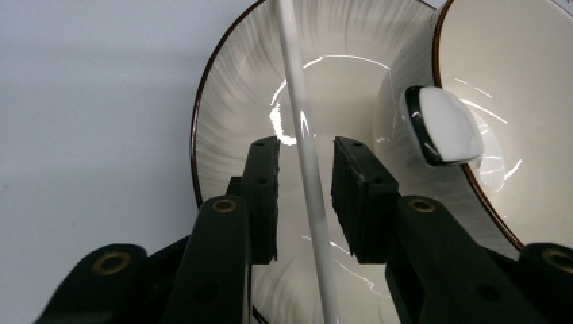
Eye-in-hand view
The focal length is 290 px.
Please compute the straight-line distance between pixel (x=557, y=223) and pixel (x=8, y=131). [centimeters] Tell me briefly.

Just about 22.6 centimeters.

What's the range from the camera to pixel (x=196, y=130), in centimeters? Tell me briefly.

Close to 10.0 centimeters.

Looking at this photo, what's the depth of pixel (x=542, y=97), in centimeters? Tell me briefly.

Somewhere near 13.6 centimeters.

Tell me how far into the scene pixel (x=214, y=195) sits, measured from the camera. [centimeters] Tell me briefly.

Estimated at 10.4 centimeters.

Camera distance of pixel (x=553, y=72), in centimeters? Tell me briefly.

13.1 centimeters.

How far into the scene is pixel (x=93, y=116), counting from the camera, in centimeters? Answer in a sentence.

The depth is 12.1 centimeters.

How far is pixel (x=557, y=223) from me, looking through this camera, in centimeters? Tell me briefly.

Roughly 12.6 centimeters from the viewpoint.

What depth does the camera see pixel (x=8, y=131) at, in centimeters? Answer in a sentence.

It's roughly 11.1 centimeters from the lens.

